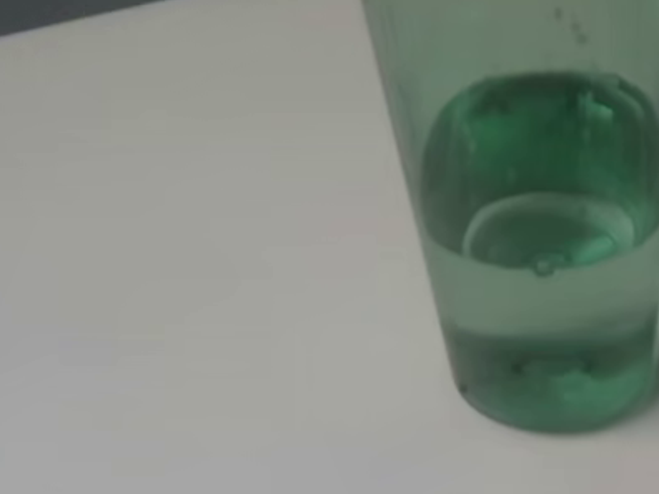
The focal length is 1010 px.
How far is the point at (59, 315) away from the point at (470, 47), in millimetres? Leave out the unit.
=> 191
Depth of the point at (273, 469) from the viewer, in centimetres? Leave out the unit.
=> 26.8
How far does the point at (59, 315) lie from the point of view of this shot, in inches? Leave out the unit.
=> 12.6
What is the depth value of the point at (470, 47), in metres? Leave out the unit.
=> 0.173
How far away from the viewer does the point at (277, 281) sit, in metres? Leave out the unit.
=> 0.313
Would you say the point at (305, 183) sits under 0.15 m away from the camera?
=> no
